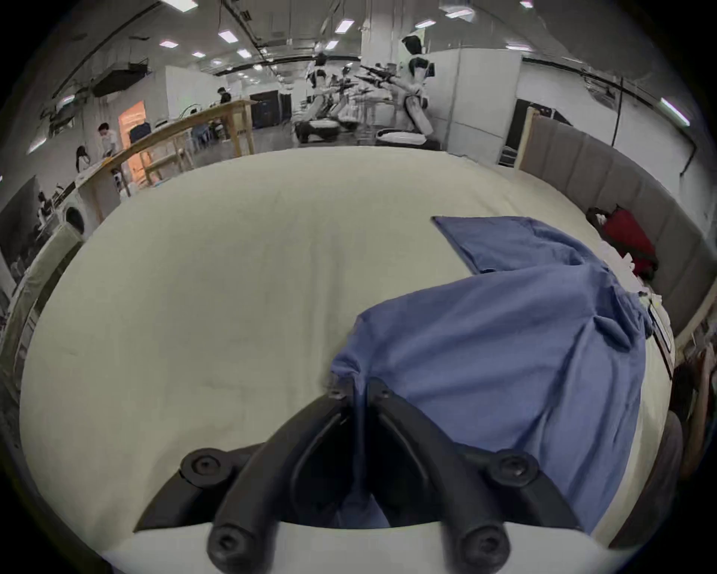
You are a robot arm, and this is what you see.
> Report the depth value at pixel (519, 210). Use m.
Roughly 0.371m from the viewpoint.
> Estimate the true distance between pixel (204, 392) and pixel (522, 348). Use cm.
Close to 27.9cm.
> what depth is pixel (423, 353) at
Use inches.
6.2in, roughly.
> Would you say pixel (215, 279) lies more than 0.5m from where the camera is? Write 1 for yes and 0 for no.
0
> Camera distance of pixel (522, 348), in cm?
Around 16.3cm.
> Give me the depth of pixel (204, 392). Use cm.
11.9cm.
